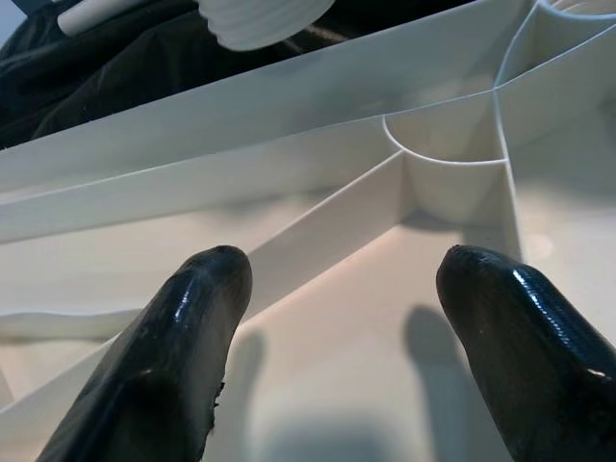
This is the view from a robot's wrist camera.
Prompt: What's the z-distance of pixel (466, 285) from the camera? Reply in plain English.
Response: The image puts pixel (466, 285) at a depth of 0.087 metres.

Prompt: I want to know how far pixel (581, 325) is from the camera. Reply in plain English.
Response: Relative to the camera, pixel (581, 325) sits at a depth of 0.062 metres.

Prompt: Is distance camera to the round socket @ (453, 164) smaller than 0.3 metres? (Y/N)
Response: Y

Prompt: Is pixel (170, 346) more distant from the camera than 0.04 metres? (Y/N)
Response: Y

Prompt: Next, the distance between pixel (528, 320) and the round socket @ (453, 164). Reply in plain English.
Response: The actual distance between pixel (528, 320) and the round socket @ (453, 164) is close to 0.071 metres.

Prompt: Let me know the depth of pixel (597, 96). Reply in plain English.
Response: The camera sees pixel (597, 96) at a depth of 0.132 metres.

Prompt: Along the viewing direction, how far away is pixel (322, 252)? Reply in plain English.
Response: Pixel (322, 252) lies at roughly 0.147 metres from the camera.

